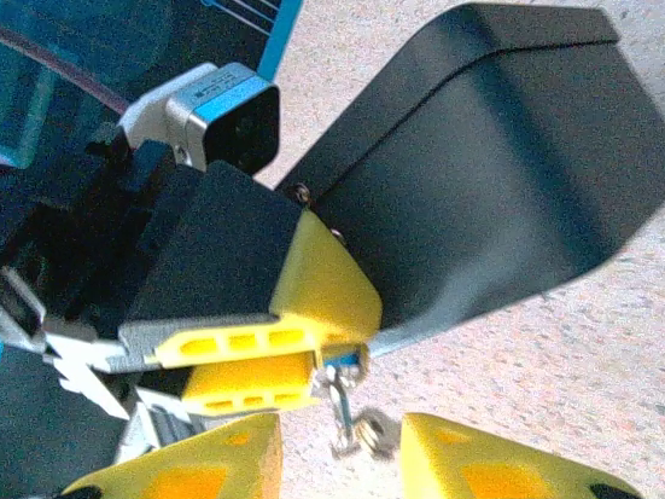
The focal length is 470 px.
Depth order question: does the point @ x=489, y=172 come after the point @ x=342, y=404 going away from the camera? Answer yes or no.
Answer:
No.
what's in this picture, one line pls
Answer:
A wrist-level view of a yellow-fingered robot gripper with a small shiny metal item at its tips, next to a dark container on a speckled surface.
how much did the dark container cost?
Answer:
Can't tell from a photo.
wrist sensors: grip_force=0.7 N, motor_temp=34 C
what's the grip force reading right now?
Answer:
0.7 N
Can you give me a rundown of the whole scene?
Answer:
A second gripper with yellow fingers reaches in from the left, with a small silver-cased camera mounted on it and a small metallic item at its fingertips. A dark, box-like container sits beside it on a pale speckled surface. The tips of this camera's own yellow fingers show along the bottom edge.
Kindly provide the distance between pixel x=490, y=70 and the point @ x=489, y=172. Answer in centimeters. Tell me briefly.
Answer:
Going straight from pixel x=490, y=70 to the point @ x=489, y=172 covers 2.5 cm.
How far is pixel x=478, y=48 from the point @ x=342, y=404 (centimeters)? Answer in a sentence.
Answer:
Measured in 3D, the distance from pixel x=478, y=48 to the point @ x=342, y=404 is 10.8 cm.
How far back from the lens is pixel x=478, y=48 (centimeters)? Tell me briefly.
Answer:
The camera's distance to pixel x=478, y=48 comes out to 11.6 cm.
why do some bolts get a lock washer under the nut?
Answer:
To help keep the nut from working loose under vibration.
